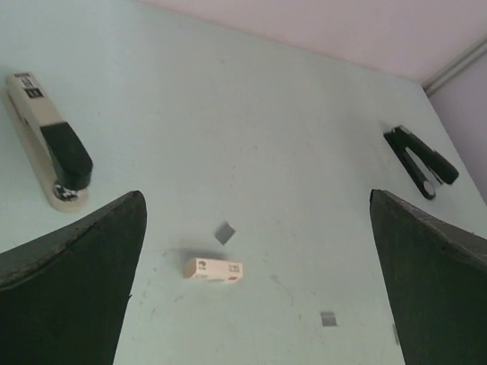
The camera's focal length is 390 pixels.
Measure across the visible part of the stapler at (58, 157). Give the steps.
True span ≈ 14.8 cm
Edge pixels: (19, 73), (81, 206)
Apparent span = √((81 - 19)² + (206 - 73)²) = 147 px
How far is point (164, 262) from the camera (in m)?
0.401
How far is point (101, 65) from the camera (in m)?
0.492
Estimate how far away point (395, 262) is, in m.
0.122
